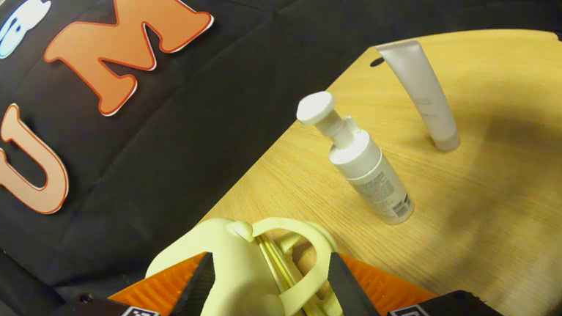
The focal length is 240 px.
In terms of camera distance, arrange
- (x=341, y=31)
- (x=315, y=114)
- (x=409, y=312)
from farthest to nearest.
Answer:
1. (x=341, y=31)
2. (x=315, y=114)
3. (x=409, y=312)

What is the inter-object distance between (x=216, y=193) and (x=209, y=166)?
100 millimetres

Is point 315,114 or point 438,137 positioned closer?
point 315,114

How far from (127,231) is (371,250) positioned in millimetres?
697

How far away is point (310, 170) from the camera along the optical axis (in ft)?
1.543

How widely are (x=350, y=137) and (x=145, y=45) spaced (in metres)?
0.596

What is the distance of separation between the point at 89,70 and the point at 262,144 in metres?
0.575

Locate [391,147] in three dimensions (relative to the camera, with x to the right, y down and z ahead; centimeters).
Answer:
(17.6, -2.0, 34.3)

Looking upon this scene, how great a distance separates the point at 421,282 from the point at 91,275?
0.956 meters

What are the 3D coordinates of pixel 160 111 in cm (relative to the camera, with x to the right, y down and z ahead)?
(-32.3, -14.3, 55.9)

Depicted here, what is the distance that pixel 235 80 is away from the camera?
2.078ft

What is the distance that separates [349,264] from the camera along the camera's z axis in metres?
0.122

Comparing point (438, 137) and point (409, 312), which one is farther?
point (438, 137)

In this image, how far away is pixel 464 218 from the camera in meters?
0.179

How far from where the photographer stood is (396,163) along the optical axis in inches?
12.27

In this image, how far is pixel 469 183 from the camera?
20.0cm

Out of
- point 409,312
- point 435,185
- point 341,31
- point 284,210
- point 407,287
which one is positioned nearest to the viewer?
point 409,312

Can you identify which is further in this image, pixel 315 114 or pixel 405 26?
pixel 405 26

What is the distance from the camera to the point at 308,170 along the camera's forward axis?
47.3 cm

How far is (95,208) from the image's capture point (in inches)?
20.53

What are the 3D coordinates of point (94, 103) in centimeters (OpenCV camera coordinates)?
(-48.7, -16.7, 46.0)

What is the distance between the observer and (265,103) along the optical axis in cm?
69.2

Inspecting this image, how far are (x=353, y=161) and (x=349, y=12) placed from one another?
0.687m
